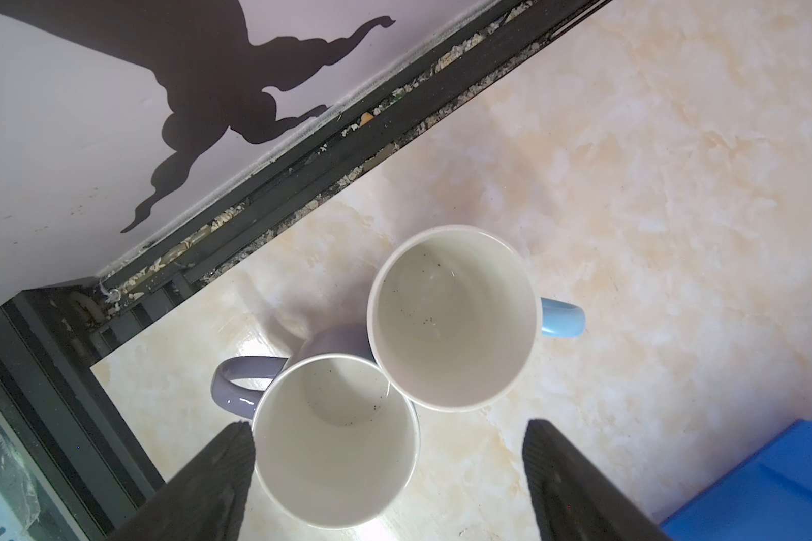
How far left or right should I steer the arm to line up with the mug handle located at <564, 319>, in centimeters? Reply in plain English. 9.3 centimetres right, more or less.
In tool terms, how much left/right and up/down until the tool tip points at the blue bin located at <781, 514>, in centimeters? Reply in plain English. Needs 27.5 centimetres right and 16.7 centimetres down to point at the blue bin.
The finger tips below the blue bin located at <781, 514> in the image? No.
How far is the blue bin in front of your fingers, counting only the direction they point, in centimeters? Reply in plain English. Roughly 6.9 centimetres.
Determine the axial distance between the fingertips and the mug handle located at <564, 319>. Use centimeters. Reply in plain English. Around 7.6 centimetres forward.
